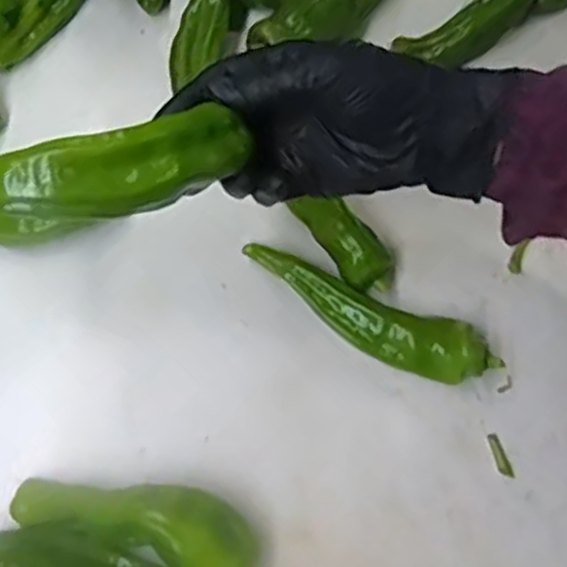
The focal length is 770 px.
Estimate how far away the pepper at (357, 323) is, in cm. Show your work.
Edge pixels: (256, 262), (499, 358)
True size ≈ 15.8 cm
Size in pixels = sqrt((499 - 256)^2 + (358 - 262)^2) = 261 px
Depth = focal length * true size / size in pixels = 770 * 15.8 / 261 = 46.6 cm
